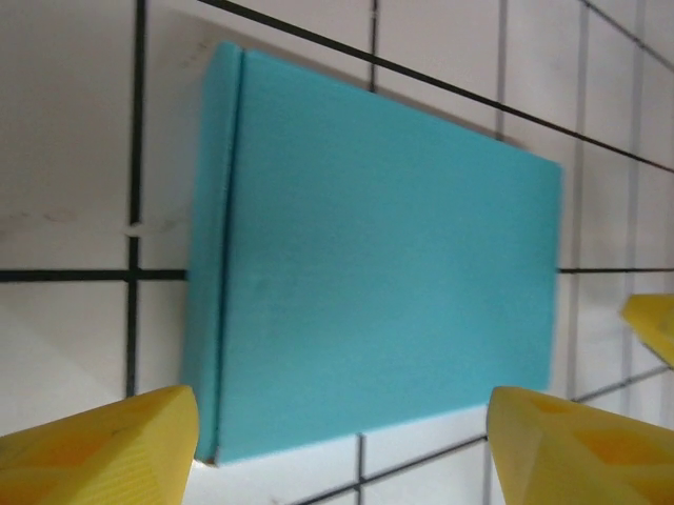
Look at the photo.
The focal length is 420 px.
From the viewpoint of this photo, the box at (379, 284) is 16.2 cm away.
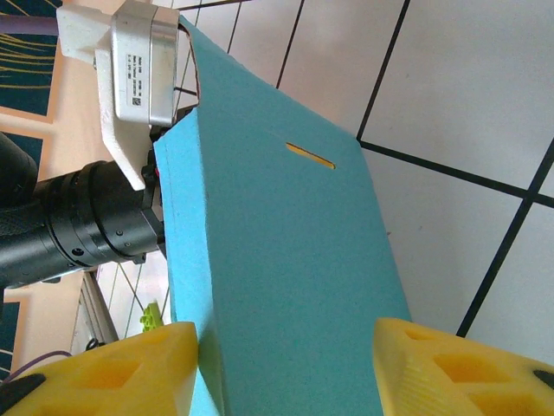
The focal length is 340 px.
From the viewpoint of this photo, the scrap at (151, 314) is 43.0 cm away.
